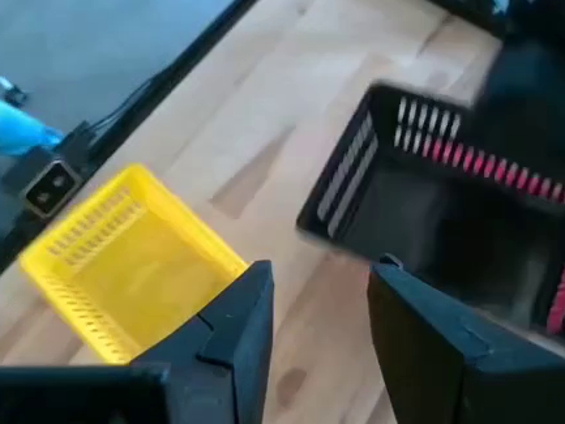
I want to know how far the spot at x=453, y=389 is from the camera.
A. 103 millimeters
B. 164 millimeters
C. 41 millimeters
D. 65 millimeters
D.
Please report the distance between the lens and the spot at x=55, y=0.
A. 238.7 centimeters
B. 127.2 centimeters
B.
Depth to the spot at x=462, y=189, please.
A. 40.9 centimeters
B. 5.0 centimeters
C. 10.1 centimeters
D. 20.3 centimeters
A.
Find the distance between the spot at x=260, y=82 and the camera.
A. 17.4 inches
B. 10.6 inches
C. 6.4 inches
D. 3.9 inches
A.
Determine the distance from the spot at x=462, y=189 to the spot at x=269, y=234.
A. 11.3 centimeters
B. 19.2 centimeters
B.
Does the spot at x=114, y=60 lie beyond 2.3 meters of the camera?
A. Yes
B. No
B.
